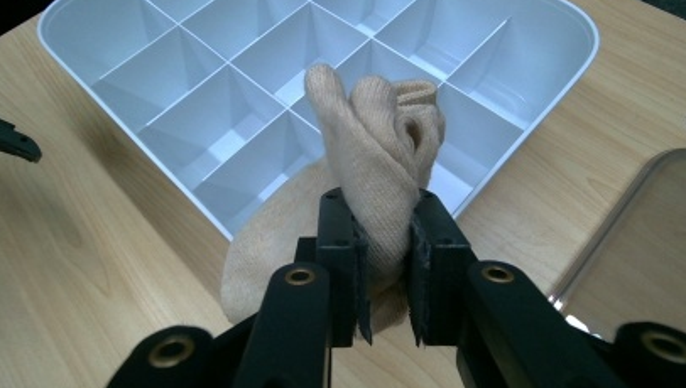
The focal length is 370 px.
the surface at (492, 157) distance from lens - 10 in.
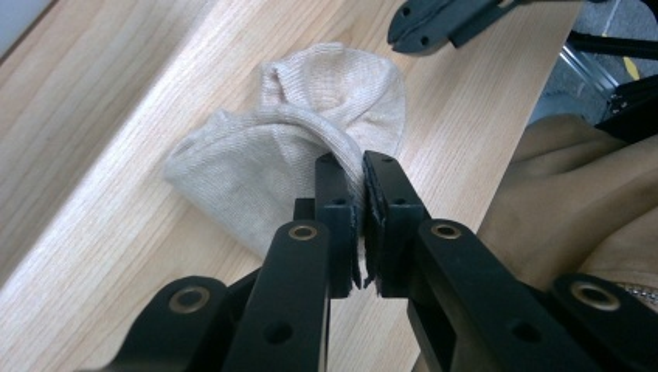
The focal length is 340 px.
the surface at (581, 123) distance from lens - 11 in.
